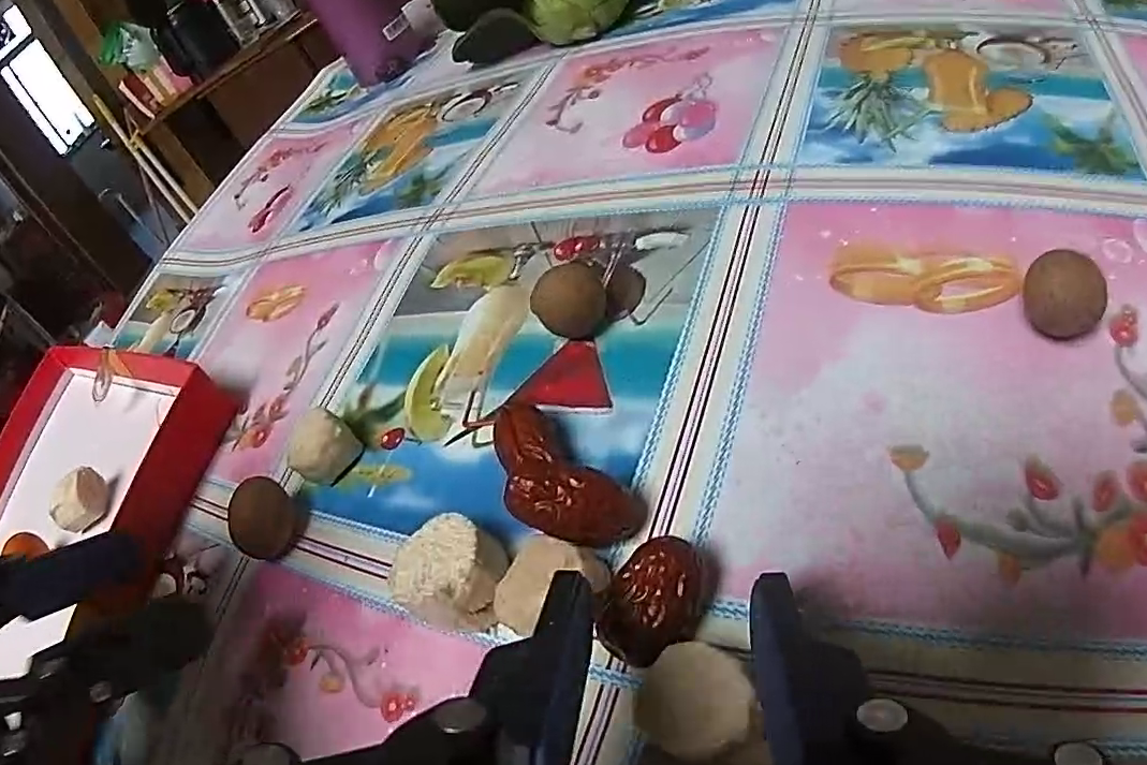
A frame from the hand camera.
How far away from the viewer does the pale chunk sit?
4.2 inches
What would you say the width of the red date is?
0.8 inches
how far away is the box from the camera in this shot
8.3 inches
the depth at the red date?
4.8 inches
